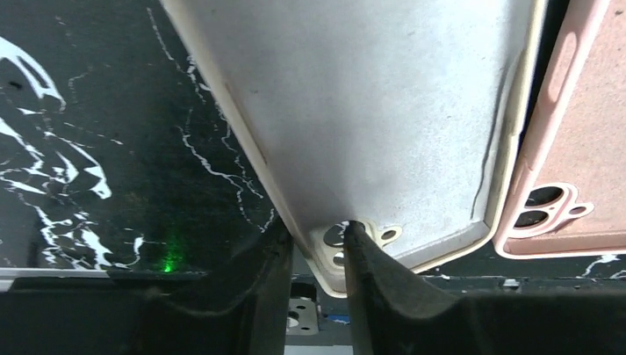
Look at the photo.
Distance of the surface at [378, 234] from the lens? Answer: roughly 15.0 centimeters
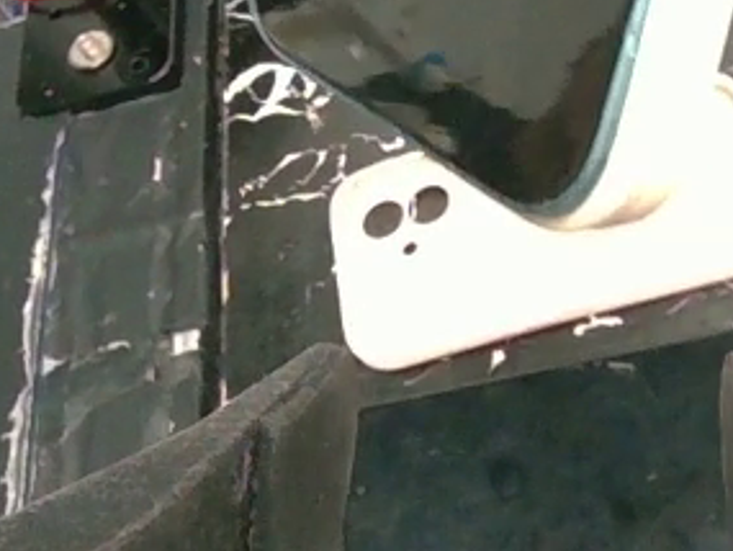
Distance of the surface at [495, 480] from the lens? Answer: roughly 34.4 centimeters
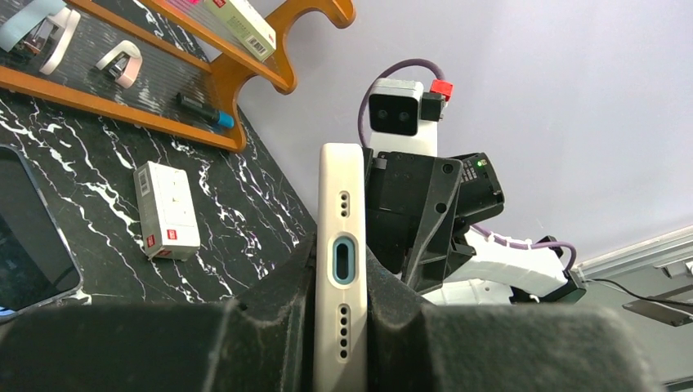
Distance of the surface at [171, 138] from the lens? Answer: roughly 52.5 centimeters
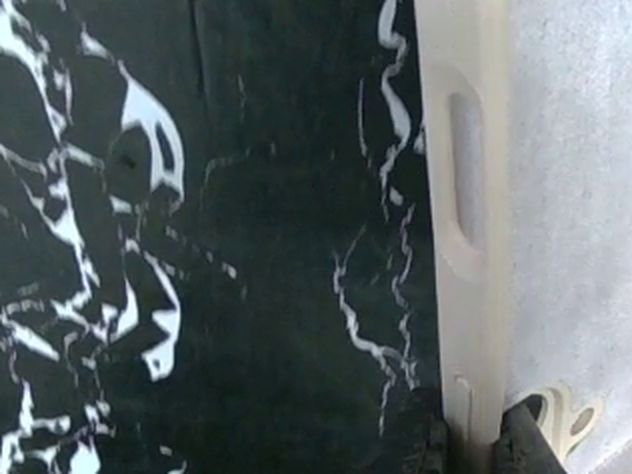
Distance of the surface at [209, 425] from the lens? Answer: roughly 23.9 centimeters
